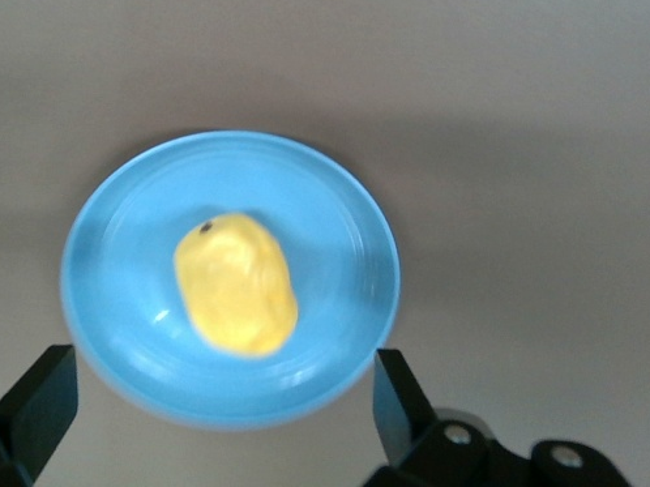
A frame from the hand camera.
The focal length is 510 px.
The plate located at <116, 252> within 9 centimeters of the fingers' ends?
No.
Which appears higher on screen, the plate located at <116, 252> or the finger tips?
The plate located at <116, 252>.
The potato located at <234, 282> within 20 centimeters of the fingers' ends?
Yes.
